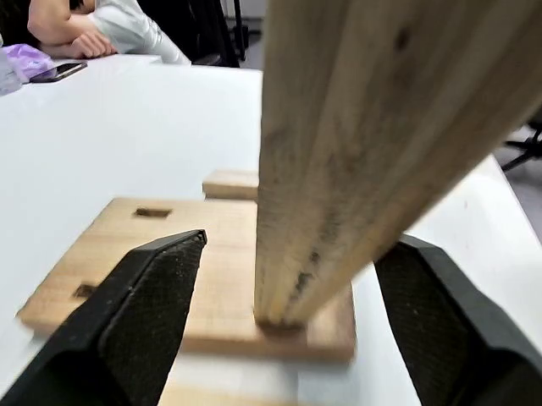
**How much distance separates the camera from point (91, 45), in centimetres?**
76.6 centimetres.

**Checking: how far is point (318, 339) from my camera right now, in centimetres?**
15.8 centimetres.

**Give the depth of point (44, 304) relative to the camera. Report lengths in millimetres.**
175 millimetres.

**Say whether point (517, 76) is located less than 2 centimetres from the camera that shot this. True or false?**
False.

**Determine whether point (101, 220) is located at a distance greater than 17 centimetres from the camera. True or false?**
True.

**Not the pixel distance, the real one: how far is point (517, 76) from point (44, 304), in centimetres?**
25.4 centimetres.

